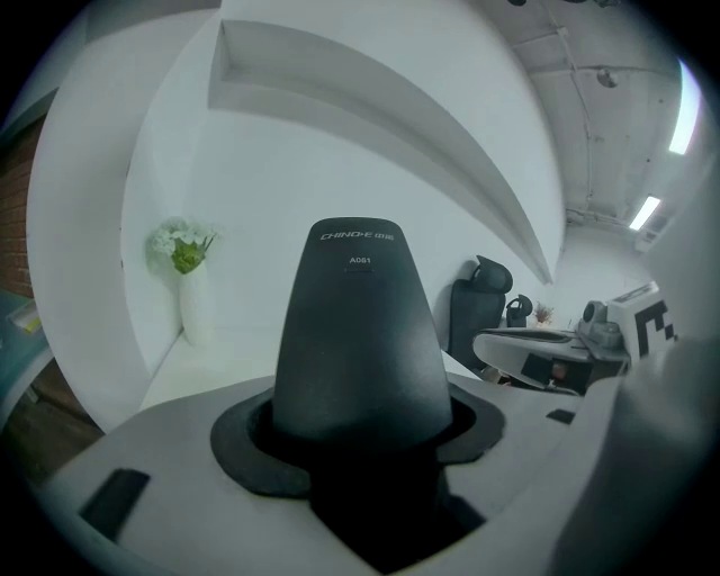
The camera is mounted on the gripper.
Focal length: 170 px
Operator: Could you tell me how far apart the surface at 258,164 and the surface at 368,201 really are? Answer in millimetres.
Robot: 309 millimetres
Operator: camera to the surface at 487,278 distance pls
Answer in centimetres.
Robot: 76.0 centimetres
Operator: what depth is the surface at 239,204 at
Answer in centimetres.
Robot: 32.4 centimetres
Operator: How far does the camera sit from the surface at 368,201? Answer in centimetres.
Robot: 46.7 centimetres
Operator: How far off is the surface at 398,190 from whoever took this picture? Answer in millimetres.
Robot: 498 millimetres
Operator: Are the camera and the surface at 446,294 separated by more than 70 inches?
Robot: No
